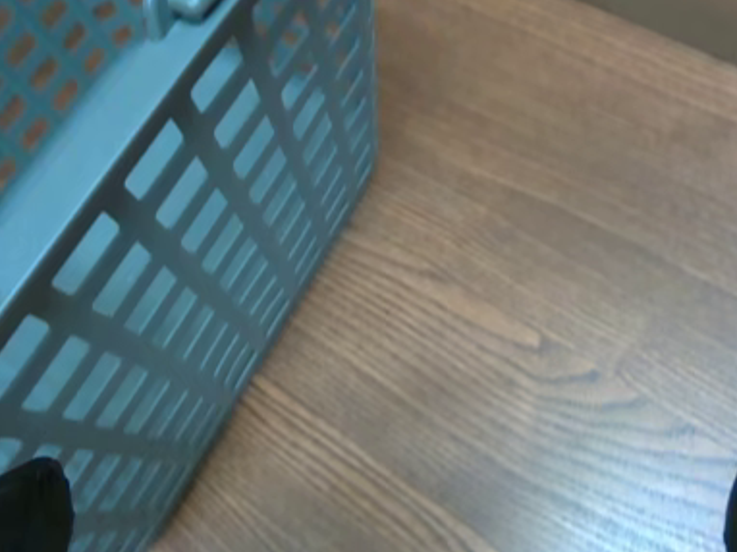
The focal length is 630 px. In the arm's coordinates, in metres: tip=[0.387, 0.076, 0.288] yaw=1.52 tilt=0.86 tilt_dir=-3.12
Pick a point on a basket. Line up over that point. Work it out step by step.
Basket: at (58, 215)
Where the gripper would land: (430, 529)
Gap right in the image ≈ -0.082 m
Gap up in the image ≈ 0.066 m
Image right, in the arm's axes = (cos(yaw), sin(yaw)) = (cos(1.52), sin(1.52)) = (0.051, 0.999)
Image up, in the arm's axes = (-sin(yaw), cos(yaw)) = (-0.999, 0.051)
Move = gap right × image right + gap up × image up = -0.082 × (0.051, 0.999) + 0.066 × (-0.999, 0.051) = (-0.070, -0.079) m
Goal = tip + move = (0.387, 0.076) + (-0.070, -0.079) = (0.317, -0.003) m
Length of the move = √((-0.070)² + (-0.079)²) = 0.106 m
Lined up before moving (within 0.02 m)? 0.106 ≥ 0.02, so no
